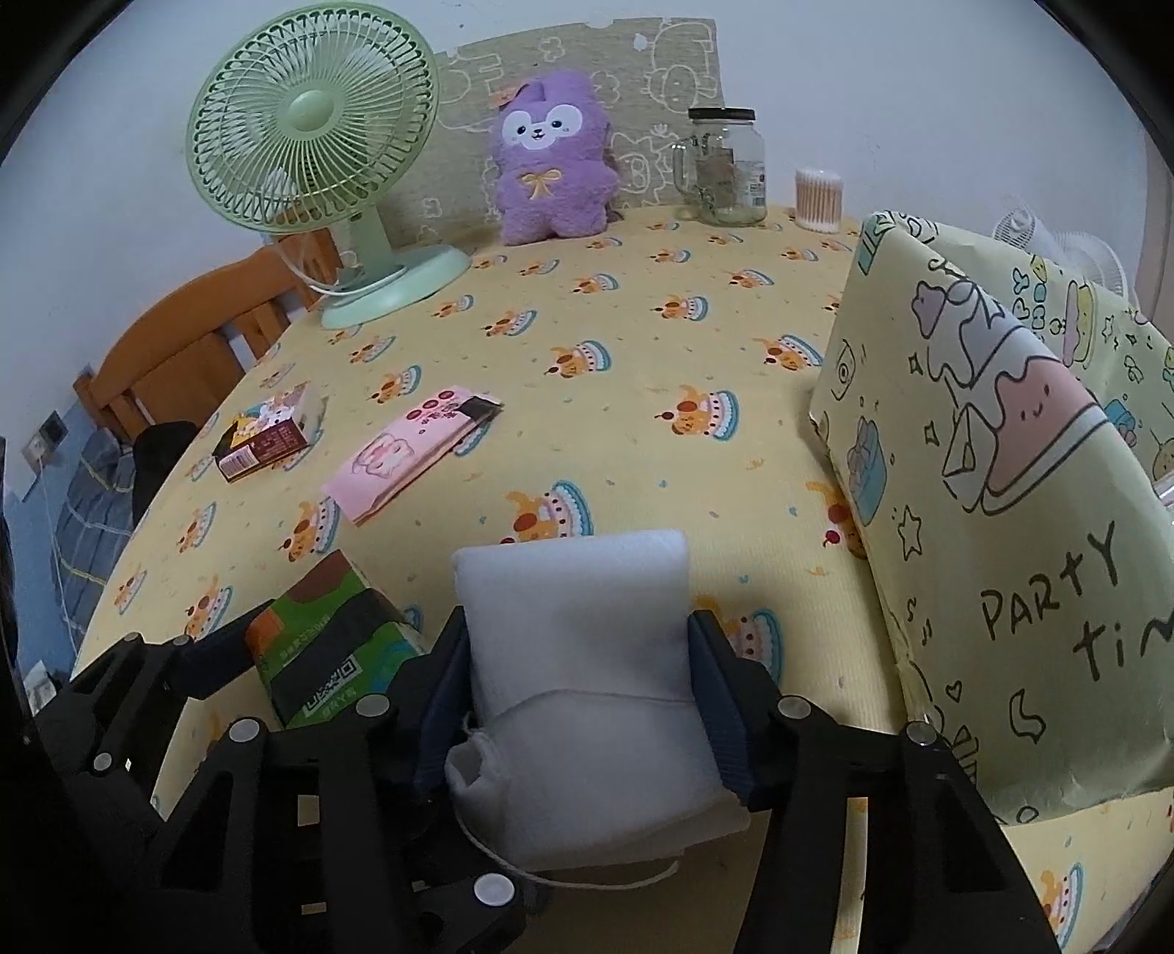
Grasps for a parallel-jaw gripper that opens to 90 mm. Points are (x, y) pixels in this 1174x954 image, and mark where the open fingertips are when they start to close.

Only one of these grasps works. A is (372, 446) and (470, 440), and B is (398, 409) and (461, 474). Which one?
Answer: B

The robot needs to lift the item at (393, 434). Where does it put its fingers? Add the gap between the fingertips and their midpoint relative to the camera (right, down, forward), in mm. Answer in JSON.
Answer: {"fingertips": [[365, 432], [457, 477]], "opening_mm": 83, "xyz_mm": [-89, -27, 213]}

